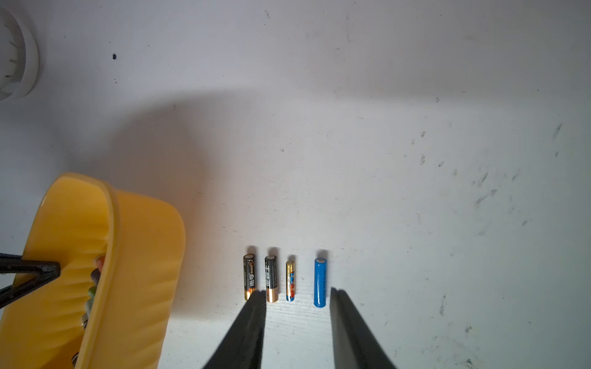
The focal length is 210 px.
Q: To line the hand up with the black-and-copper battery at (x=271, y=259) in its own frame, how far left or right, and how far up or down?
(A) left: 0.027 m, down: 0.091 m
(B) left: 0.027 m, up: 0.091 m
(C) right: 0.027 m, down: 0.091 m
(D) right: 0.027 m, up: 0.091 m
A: (A) left: 0.027 m, down: 0.091 m
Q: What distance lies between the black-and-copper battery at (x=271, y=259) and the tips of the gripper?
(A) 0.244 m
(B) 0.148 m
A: (B) 0.148 m
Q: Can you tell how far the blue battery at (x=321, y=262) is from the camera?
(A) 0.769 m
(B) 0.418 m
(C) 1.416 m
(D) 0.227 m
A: (D) 0.227 m
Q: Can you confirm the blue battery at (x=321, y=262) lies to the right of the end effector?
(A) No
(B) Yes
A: (B) Yes
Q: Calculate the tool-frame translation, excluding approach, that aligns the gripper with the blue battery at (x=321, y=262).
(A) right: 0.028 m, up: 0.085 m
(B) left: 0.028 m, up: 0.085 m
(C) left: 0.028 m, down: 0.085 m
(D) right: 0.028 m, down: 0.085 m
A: (D) right: 0.028 m, down: 0.085 m
